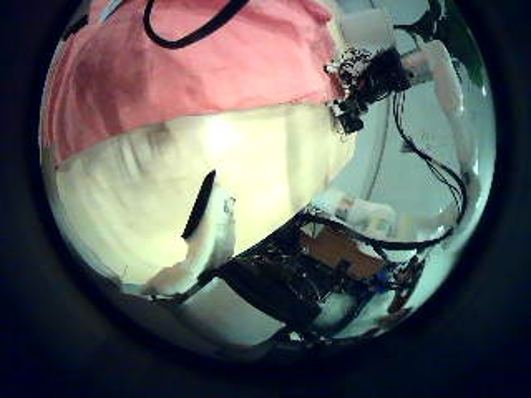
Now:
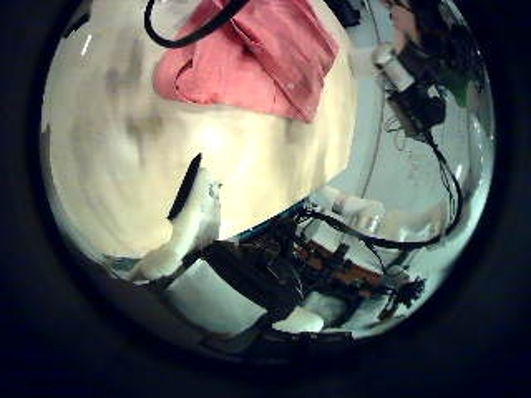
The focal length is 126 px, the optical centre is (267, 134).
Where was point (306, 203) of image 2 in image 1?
[308, 206]
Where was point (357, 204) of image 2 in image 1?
[363, 208]
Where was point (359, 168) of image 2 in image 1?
[369, 148]
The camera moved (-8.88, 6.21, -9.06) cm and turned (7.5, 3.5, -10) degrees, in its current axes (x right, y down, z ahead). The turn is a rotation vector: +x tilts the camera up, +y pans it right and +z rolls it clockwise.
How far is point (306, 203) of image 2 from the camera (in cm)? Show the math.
In image 1: (308, 206)
Lens distortion: too large to triangulate
Depth ~ 50.2 cm
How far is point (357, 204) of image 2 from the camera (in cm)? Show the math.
In image 1: (363, 208)
Lens distortion: too large to triangulate
Depth ~ 35.2 cm
